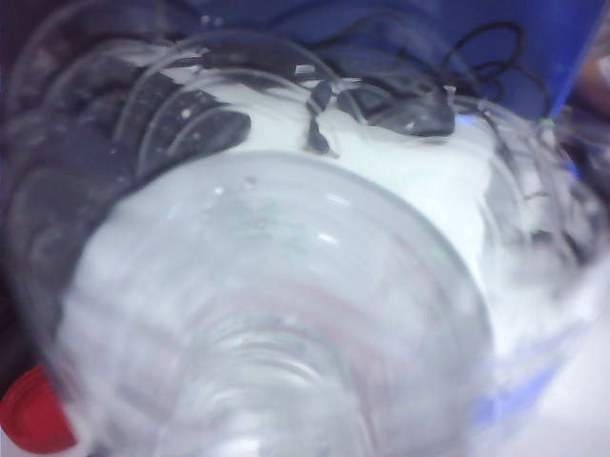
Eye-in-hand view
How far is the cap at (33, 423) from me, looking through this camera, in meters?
0.15m
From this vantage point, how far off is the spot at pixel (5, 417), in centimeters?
15cm
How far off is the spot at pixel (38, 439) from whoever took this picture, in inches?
6in
